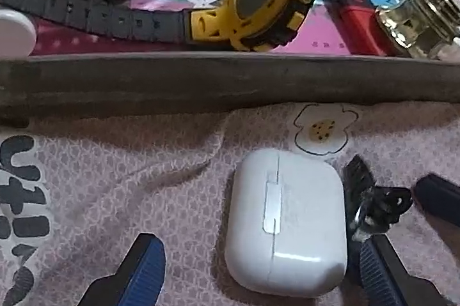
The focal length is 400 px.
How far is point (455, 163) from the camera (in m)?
0.194
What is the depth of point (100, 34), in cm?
14.3
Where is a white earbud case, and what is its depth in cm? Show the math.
Pixel: (285, 230)
Endpoints: (227, 217), (346, 229)
Span in pixels = √((346 − 227)² + (229 − 217)²) = 120 px
Actual span ≈ 4.3 cm
Depth = focal length × actual span / span in pixels = 400 × 4.3 / 120 = 14.3 cm
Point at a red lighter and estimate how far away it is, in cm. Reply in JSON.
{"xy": [349, 1], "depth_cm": 19.3}
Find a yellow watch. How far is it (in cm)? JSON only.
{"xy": [260, 8], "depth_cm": 14.9}
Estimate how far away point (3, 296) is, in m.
0.100
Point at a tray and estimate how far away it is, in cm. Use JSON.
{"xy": [208, 84], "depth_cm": 14.1}
